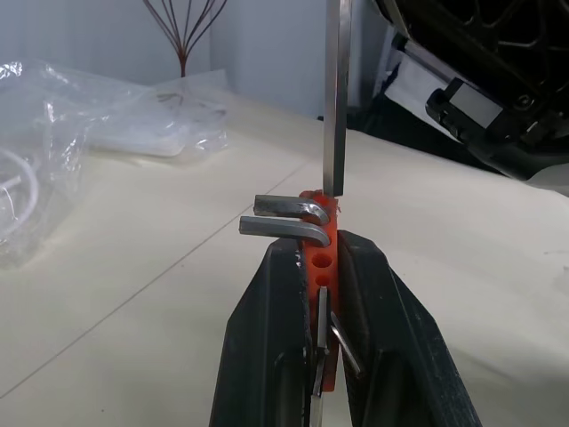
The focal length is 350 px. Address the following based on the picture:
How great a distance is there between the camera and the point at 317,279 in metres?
0.08

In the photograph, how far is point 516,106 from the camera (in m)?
0.10

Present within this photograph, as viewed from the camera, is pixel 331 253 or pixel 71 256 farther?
pixel 71 256

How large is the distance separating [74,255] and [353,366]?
1.035 ft

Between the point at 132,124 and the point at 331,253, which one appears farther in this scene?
the point at 132,124

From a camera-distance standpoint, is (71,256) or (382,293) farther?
(71,256)

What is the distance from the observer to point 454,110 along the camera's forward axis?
10.7cm

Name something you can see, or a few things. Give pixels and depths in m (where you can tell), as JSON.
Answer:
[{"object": "hex key holder", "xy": [319, 253], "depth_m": 0.081}, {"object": "loose hex key", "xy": [336, 99]}]

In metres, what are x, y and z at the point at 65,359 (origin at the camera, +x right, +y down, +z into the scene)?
(-0.143, 0.094, 0.226)

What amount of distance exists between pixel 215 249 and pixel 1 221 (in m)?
0.20

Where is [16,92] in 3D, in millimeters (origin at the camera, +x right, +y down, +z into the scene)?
(-331, -153, 427)

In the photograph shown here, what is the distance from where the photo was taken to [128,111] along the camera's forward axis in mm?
512

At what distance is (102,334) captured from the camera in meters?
0.24

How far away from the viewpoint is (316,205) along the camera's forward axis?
87 mm

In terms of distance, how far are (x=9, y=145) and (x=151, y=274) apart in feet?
0.80

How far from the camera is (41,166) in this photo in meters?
0.40

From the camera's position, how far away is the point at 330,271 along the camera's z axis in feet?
0.26

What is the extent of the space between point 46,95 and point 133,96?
0.399 ft
